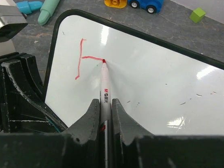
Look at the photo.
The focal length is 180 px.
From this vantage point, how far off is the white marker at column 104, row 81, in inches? 6.0
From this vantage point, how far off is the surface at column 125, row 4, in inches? 19.2
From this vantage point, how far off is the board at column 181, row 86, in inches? 6.9
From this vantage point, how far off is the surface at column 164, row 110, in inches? 7.4
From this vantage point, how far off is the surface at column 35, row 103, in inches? 8.4
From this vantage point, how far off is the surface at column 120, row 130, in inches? 3.3
